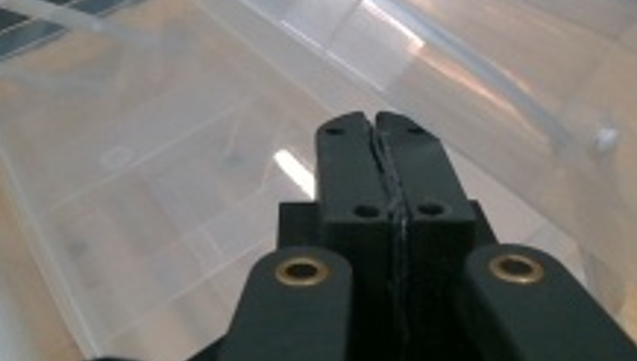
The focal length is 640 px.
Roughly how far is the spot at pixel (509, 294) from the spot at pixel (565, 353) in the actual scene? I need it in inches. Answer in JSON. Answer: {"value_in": 0.4}
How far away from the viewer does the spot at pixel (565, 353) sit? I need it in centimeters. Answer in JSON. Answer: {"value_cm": 6.0}
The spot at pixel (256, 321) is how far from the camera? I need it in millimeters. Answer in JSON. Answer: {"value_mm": 65}
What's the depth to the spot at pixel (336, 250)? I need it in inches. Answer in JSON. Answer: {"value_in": 3.2}
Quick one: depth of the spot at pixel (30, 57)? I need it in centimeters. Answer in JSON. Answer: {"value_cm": 35.5}
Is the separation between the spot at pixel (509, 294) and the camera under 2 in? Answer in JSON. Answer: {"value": false}
